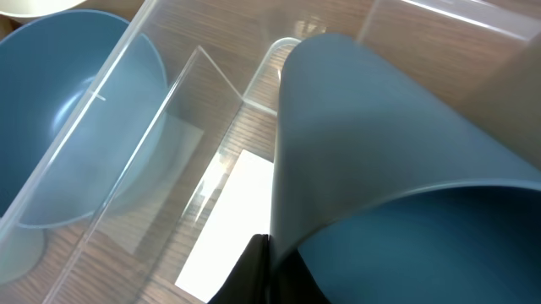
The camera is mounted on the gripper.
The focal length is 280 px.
Tell me the distance between the spot at pixel (131, 252) and the spot at pixel (471, 84). [mm] Leave out the unit. Answer: 331
Tell me the distance from the camera to the spot at pixel (117, 26). [mm] Leave out the unit. Answer: 223
Assess if the spot at pixel (90, 244) is at a larger distance from the camera than the spot at pixel (109, 80). Yes or no? Answer: yes
Camera distance of the spot at pixel (443, 97) (mm)? Leave out the unit. Answer: 238
For the log: distance between the spot at pixel (90, 244) and the spot at pixel (141, 215) (mm)? Leave out the unit. Answer: 52
How far are the spot at pixel (109, 80) and the spot at pixel (443, 97) from each other (mm)? Leave out the unit. Answer: 253
